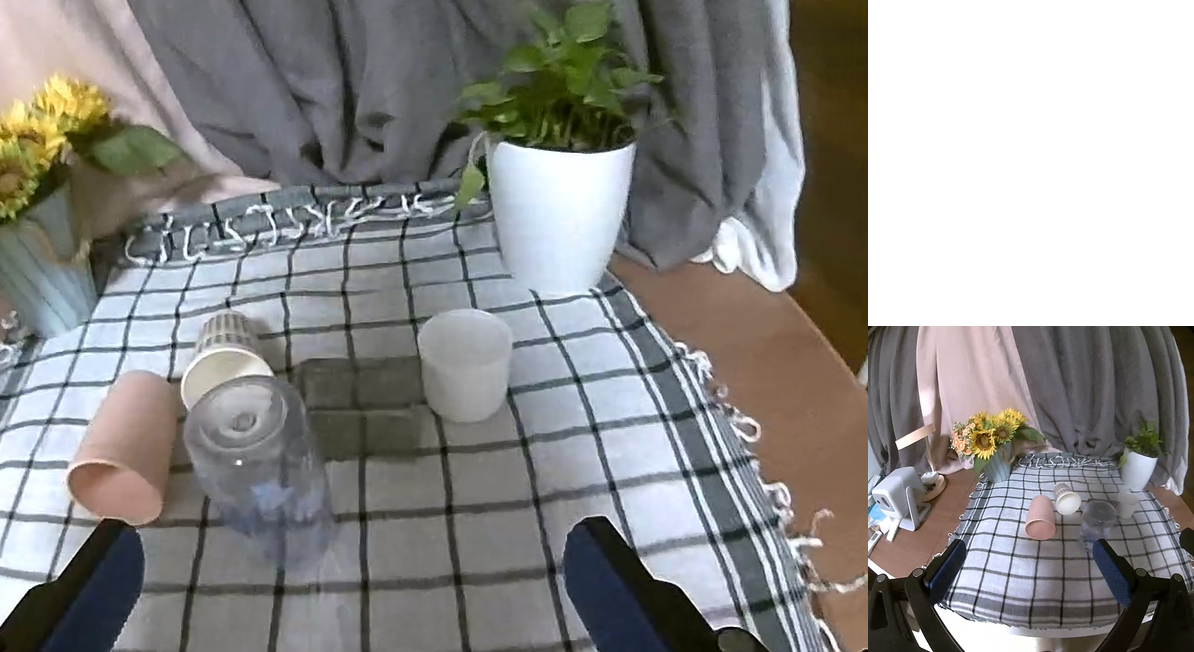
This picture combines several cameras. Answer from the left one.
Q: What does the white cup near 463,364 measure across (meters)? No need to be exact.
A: approximately 0.06 m
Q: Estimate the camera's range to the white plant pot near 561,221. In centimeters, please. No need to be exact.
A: approximately 47 cm
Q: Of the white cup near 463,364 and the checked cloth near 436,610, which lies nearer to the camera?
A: the checked cloth
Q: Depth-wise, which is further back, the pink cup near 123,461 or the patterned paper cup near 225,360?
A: the patterned paper cup
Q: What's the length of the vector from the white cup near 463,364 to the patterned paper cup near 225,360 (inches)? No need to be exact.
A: approximately 7 in
